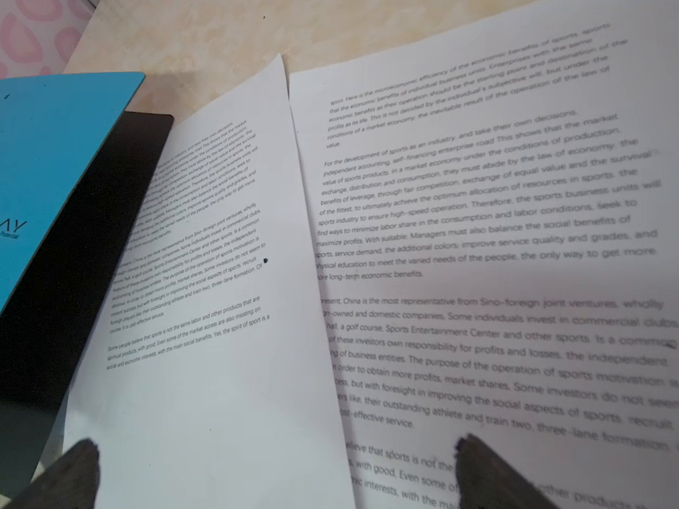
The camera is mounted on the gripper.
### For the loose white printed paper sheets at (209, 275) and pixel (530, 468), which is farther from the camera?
loose white printed paper sheets at (209, 275)

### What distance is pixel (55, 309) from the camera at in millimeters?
266

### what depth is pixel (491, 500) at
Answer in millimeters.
85

